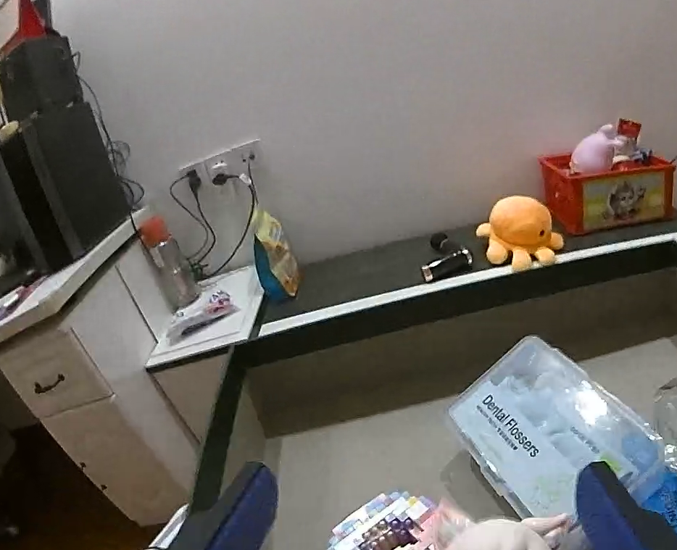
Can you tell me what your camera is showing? It shows a room corner with a dark ledge along a pale wall, an orange octopus toy and a red basket on the ledge, and a clear box of dental flossers in front.
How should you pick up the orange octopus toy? Grip it gently around its round, soft head and lift it straight up.
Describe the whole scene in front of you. You are looking over a pale surface bordered by a dark raised ledge, with a clear dental flosser box and some colourful items close to your gripper. On the ledge against the wall are an orange octopus plush, a black cylindrical object and a red basket holding a pink toy. To the left are white cabinets with black equipment on top, a bottle with an orange-red top, and cables plugged into wall sockets.
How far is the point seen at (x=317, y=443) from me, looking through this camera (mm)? 240
